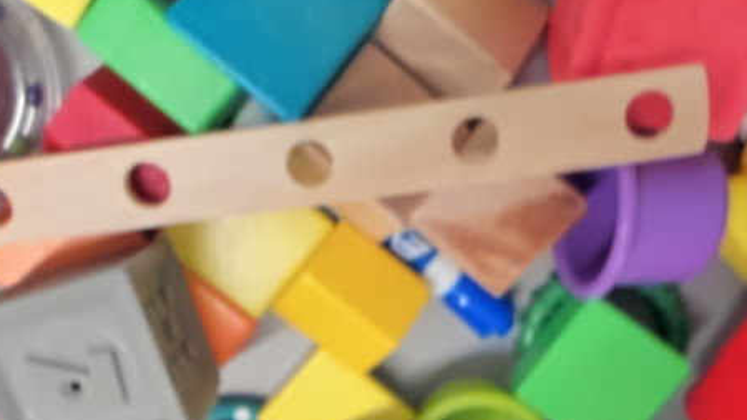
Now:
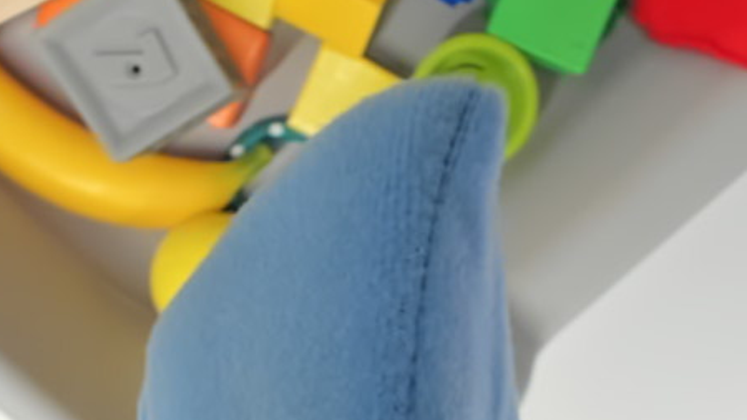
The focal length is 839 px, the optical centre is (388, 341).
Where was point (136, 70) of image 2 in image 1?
[76, 388]
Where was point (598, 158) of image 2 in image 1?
out of view
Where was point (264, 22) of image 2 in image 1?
[256, 311]
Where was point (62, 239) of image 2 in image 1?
out of view
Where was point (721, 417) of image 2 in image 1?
out of view
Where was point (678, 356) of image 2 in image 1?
out of view
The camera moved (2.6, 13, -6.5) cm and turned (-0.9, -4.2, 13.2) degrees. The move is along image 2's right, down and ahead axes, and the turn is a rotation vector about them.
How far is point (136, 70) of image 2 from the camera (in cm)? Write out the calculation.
Same point in image 1: (76, 388)
Lens distortion: small
With the camera's turn undone = (76, 388) rotated by (0.9, 4.2, -13.2) degrees = (161, 435)
Disparity in y = 435 - 70 = 365 px
Pixels from centre = 435 - 341 = 94 px
Depth = (focal length × move down - pixels from centre × move ahead) / disparity = (839 × 13 - 94 × (-6.5)) / 365 = (10907 - (-611)) / 365 = 11518 / 365 = 31.6 cm
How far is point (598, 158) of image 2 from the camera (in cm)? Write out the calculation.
Same point in image 1: out of view, so can't triangulate
Estimated depth ≈ 36.1 cm
